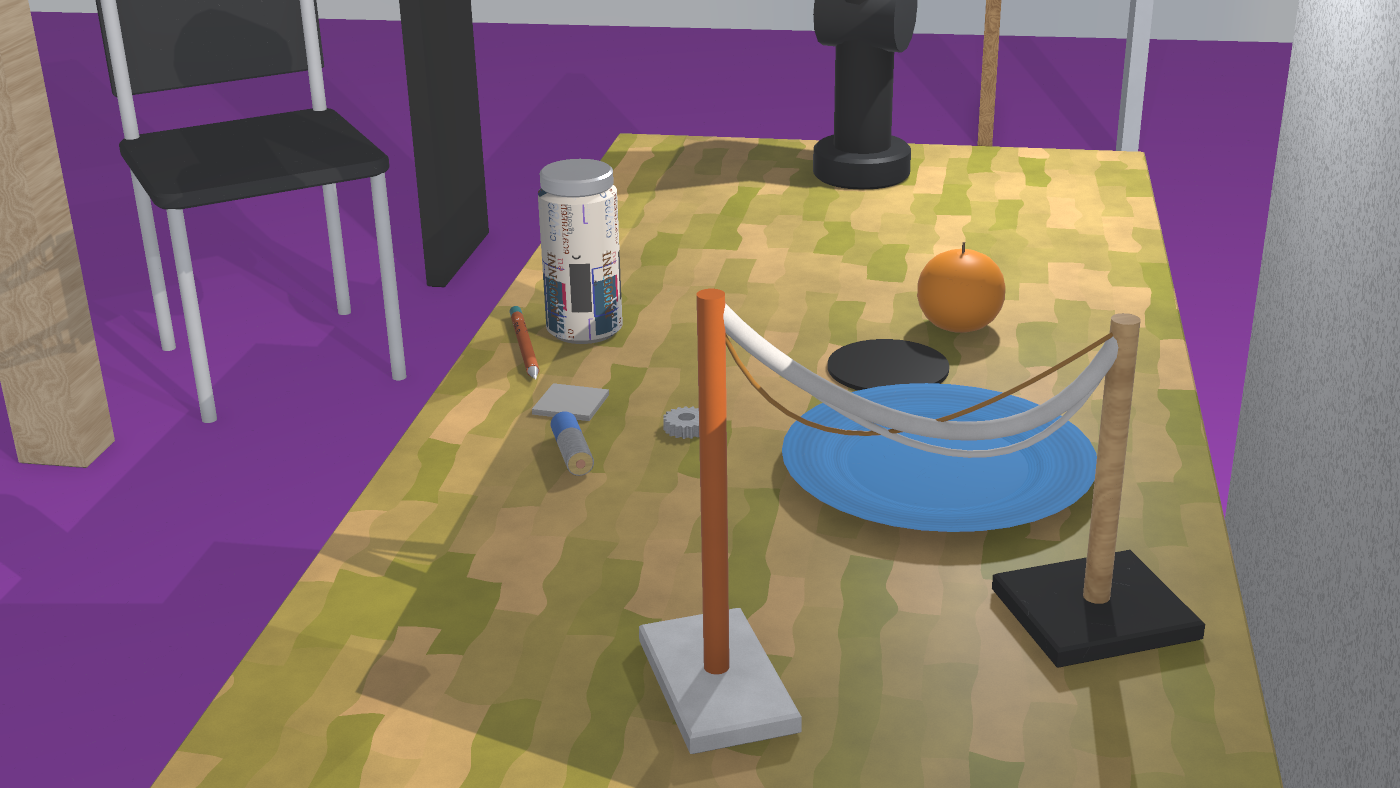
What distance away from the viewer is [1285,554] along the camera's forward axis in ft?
5.652

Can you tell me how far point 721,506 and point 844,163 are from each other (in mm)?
939

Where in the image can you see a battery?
(572, 443)

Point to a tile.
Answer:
[571,401]

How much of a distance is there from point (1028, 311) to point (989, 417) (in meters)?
0.241

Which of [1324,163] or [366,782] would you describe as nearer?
[366,782]

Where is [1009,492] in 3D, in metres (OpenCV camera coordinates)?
(0.227, 0.072, 1.209)

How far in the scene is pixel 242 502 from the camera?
287.7cm

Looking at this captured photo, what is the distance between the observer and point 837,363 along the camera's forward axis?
1413mm

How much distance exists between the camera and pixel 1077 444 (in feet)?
4.114

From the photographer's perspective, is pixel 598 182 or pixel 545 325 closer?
pixel 598 182

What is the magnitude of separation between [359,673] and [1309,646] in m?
0.972

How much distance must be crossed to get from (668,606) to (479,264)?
2.860m

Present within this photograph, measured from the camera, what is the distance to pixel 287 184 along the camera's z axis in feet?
9.969

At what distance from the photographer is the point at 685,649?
101.9 cm

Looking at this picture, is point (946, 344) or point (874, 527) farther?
point (946, 344)

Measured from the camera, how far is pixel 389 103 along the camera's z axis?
5.097m

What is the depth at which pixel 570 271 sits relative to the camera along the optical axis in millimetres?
1432

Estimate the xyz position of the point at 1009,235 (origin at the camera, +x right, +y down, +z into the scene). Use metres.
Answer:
(0.318, -0.163, 1.692)
